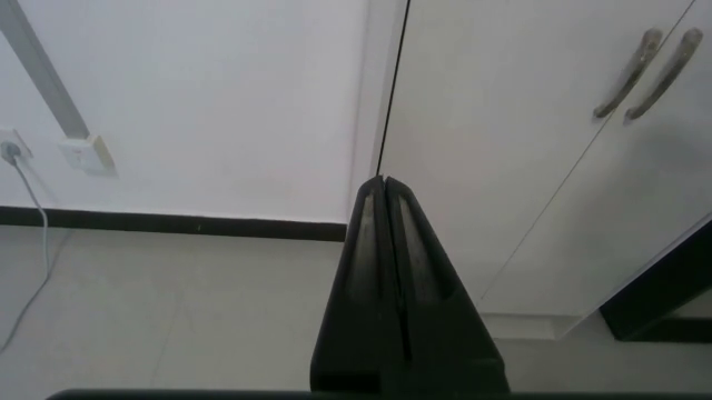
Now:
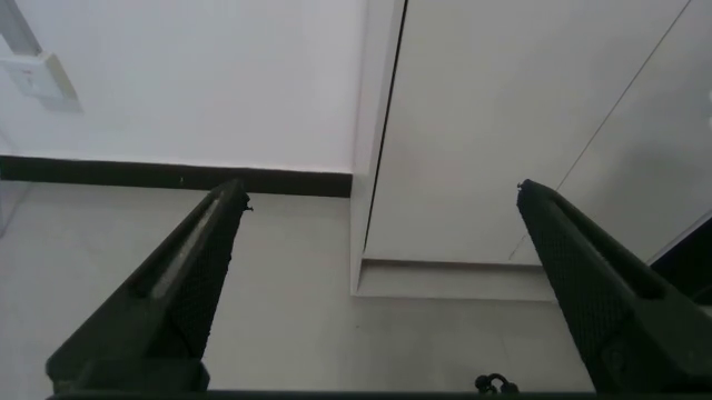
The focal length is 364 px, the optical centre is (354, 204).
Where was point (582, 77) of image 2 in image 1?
[518, 213]
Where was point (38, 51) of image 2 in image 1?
[87, 135]
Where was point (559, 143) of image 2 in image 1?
[504, 247]
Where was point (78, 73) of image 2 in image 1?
[117, 150]
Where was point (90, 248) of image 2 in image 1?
[125, 290]
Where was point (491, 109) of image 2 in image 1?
[452, 230]
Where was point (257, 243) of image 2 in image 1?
[266, 286]
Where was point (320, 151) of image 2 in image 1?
[320, 207]
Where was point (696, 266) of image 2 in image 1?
[623, 311]
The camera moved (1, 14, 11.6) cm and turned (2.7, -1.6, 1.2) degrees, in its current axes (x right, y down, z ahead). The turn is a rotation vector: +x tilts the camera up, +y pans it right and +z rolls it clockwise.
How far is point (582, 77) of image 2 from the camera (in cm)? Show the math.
Same point in image 1: (518, 213)
Lens distortion: small
Corrected for the turn = (518, 213) rotated by (-2.7, 1.6, -1.2) degrees = (531, 227)
Shift in y = 227 - 77 = 150 px
Pixels from centre = 227 - 204 = 23 px
Depth = (focal length * move down - pixels from centre * move ahead) / shift = (364 * 14 - 23 * 11.6) / 150 = (5096 - 266.8) / 150 = 4829.2 / 150 = 32.2 cm
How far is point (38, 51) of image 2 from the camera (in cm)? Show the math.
Same point in image 1: (87, 135)
Lens distortion: small
Corrected for the turn = (87, 135) rotated by (-2.7, 1.6, -1.2) degrees = (103, 159)
Shift in y = 159 - 51 = 108 px
Pixels from centre = 159 - 204 = -45 px
Depth = (focal length * move down - pixels from centre * move ahead) / shift = (364 * 14 - (-45) * 11.6) / 108 = (5096 - (-522)) / 108 = 5618 / 108 = 52.0 cm
